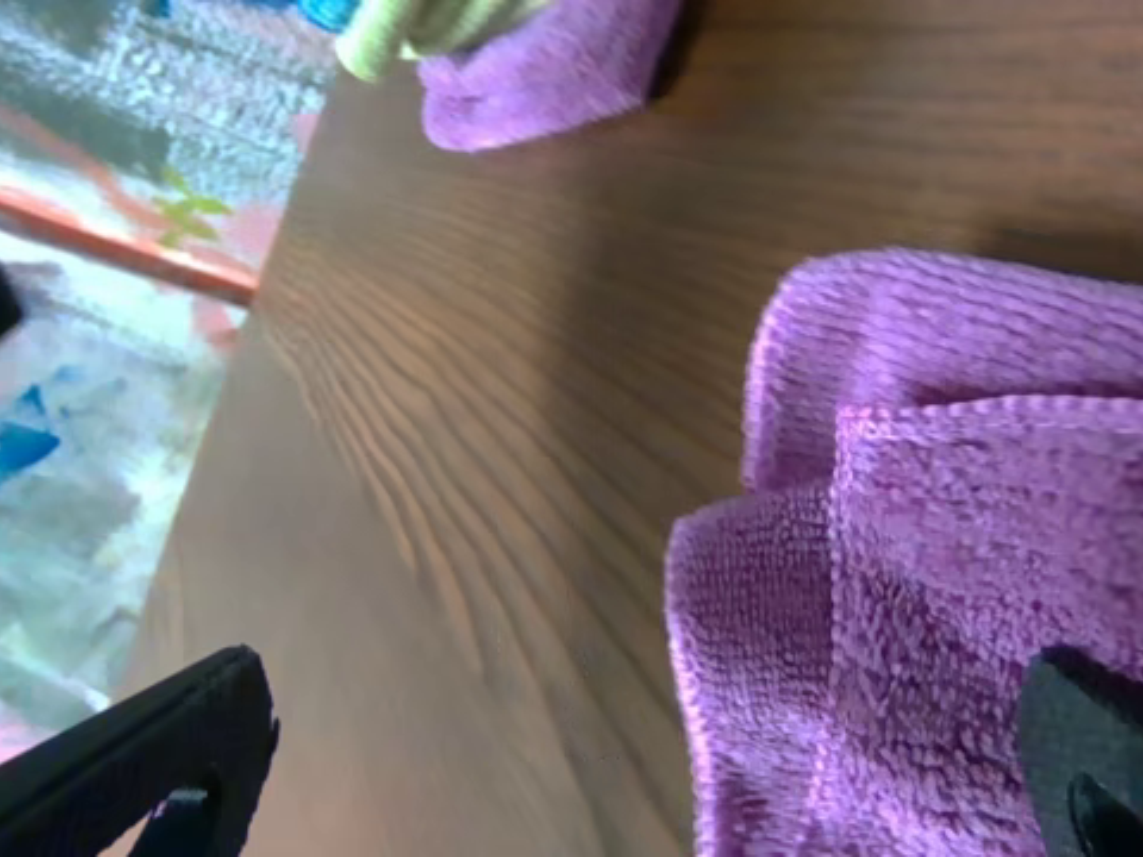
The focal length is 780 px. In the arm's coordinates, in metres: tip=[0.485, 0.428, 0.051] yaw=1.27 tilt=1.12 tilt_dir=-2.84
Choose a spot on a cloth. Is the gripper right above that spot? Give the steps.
Cloth: at (1072, 463)
Going straight down, the gripper lands at: (745, 714)
Error right in the image: about 0.048 m
Error up in the image: about 0.025 m
Image right, in the arm's axes = (cos(yaw), sin(yaw)) = (cos(1.27), sin(1.27)) = (0.296, 0.955)
Image up, in the arm's axes = (-sin(yaw), cos(yaw)) = (-0.955, 0.296)
Move = error right * image right + error up * image up = 0.048 * (0.296, 0.955) + 0.025 * (-0.955, 0.296) = (-0.010, 0.053) m
Target = tip + move = (0.485, 0.428) + (-0.010, 0.053) = (0.475, 0.481) m
Length of the move = sqrt((-0.010)^2 + 0.053^2) = 0.054 m
Lined up (within 0.02 m)? 0.054 >= 0.02, so no
